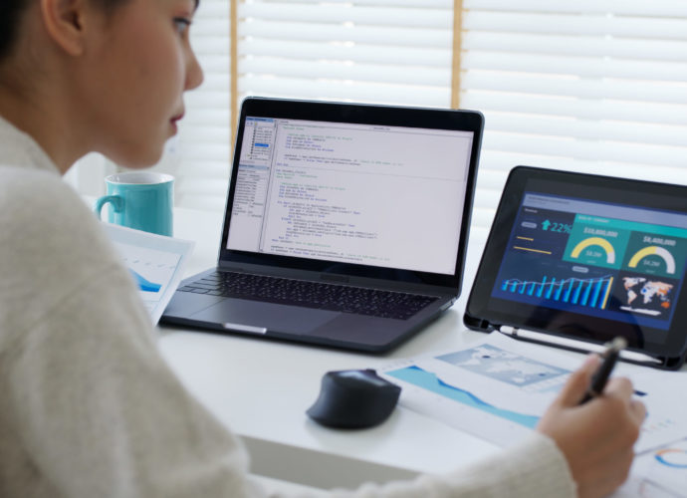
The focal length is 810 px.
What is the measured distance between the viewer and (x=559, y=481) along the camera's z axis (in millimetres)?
656

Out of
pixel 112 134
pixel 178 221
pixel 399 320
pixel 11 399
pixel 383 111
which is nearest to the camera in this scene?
pixel 11 399

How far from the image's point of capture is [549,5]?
7.66 ft

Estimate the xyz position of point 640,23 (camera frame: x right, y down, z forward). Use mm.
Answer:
(829, -629, 2252)

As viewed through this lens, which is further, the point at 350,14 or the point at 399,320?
the point at 350,14

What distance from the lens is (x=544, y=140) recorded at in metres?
2.38

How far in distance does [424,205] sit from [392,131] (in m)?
0.13

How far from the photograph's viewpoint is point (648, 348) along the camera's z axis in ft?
3.20

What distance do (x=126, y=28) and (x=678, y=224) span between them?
713 mm

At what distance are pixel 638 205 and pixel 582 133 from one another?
1.36 metres

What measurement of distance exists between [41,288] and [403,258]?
739 millimetres

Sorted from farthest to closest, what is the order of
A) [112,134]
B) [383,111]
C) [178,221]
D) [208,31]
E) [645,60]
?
[208,31] > [645,60] > [178,221] > [383,111] > [112,134]

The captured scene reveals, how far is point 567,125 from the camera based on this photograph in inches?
92.3

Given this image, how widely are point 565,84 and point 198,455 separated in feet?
6.68

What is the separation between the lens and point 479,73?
2.46 m

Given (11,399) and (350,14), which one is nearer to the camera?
(11,399)

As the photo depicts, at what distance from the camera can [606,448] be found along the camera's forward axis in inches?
26.6

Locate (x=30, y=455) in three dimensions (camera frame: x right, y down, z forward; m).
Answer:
(-0.22, 0.14, 0.56)

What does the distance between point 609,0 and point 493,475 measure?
195cm

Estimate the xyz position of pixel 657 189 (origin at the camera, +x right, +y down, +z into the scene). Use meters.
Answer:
(0.41, -0.08, 1.04)

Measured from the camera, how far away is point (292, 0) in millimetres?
2682

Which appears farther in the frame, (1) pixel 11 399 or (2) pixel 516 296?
(2) pixel 516 296

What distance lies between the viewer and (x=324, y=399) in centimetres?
81
